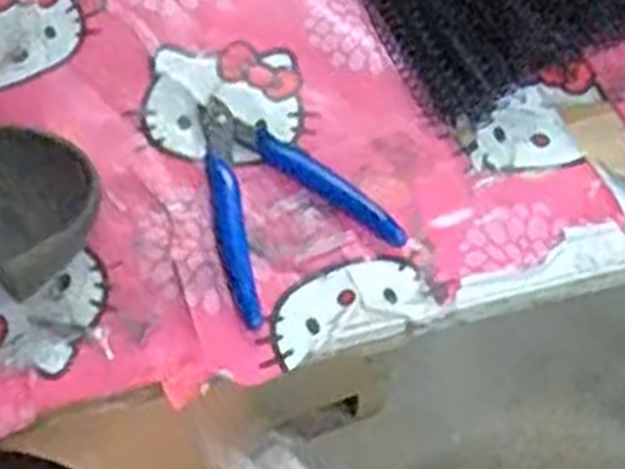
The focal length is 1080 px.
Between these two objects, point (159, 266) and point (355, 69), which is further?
point (355, 69)

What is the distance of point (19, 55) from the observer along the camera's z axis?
0.562 m

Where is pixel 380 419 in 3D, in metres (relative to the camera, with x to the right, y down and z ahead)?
(0.074, 0.199, 1.188)

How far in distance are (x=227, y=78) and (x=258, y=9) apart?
46 mm

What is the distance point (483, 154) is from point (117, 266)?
0.186 metres

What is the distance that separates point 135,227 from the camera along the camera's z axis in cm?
51.9

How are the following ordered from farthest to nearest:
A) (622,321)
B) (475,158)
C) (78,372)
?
1. (622,321)
2. (475,158)
3. (78,372)

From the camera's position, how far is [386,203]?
53.3 cm

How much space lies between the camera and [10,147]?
0.509 meters

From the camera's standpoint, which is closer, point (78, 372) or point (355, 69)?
point (78, 372)

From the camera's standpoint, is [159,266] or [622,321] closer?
[159,266]

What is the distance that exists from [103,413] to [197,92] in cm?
16.6

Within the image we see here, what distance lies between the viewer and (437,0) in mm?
565

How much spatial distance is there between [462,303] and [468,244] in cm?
2.9

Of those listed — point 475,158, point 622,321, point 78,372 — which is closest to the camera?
point 78,372

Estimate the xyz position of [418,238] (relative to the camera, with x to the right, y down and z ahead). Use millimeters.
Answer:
(50, 2, 515)

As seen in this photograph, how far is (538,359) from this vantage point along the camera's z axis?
1.177 metres

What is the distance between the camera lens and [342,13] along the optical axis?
57.1 cm

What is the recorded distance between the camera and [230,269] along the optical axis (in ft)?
1.671

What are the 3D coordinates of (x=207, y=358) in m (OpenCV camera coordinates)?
(-0.047, 0.055, 0.489)

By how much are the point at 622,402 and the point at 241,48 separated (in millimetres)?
783

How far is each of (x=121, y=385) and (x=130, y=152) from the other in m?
0.119

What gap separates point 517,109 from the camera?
1.787ft
